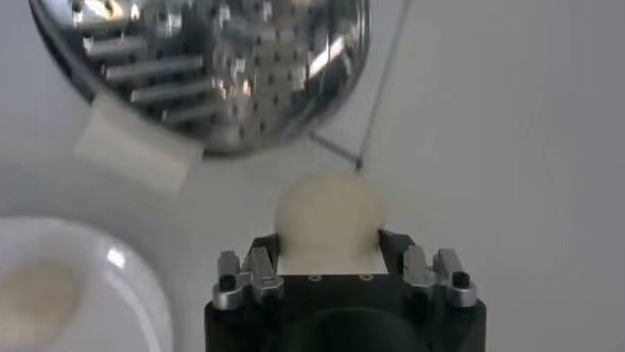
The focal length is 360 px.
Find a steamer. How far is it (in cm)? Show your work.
Location: (200, 48)
Edges: (53, 55), (366, 55)
Size in pixels = 366 - 53 = 313 px
Real size ≈ 28.1 cm
Distance from the camera = focal length · real size / size in pixels = 360 · 28.1 / 313 = 32.3 cm
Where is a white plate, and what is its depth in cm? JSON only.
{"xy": [129, 301], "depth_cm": 41.5}
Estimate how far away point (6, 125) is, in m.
0.380
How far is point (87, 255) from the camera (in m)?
0.395
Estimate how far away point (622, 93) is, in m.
0.972
